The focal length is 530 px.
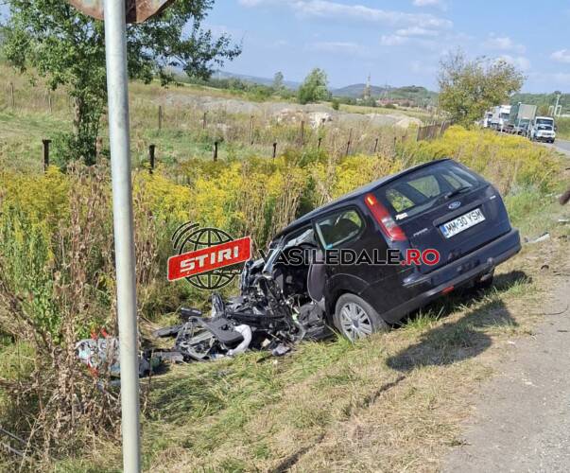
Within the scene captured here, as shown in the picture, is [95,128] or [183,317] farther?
[95,128]

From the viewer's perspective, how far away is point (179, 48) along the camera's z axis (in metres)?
13.5

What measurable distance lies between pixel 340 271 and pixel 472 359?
1.69 m

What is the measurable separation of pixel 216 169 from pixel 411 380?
5819 mm

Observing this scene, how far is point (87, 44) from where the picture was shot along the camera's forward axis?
11.2 m

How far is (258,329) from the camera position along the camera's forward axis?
5.97 metres

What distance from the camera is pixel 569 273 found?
22.1 ft

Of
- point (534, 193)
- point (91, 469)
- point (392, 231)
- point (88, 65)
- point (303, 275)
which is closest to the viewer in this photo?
point (91, 469)

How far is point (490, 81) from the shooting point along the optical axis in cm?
3659

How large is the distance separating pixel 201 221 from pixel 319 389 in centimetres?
371

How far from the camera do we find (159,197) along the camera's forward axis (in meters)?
7.28

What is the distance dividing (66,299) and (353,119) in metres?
36.5

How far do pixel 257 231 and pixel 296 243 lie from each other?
7.10ft

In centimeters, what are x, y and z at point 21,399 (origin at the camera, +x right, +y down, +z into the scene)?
(-191, 118, 386)

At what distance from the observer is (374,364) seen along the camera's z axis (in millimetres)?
4539

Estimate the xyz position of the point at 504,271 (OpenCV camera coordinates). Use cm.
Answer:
(309, 49, 750)

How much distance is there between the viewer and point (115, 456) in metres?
3.65

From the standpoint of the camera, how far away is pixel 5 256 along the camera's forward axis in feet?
19.0

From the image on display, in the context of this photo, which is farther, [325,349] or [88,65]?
[88,65]

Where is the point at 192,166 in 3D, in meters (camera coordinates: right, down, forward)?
(-1.61, -1.20, 9.23)

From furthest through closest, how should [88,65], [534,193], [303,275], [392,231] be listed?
[534,193] > [88,65] > [303,275] > [392,231]

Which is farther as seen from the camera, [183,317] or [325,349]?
[183,317]

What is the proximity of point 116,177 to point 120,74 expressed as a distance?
39 centimetres
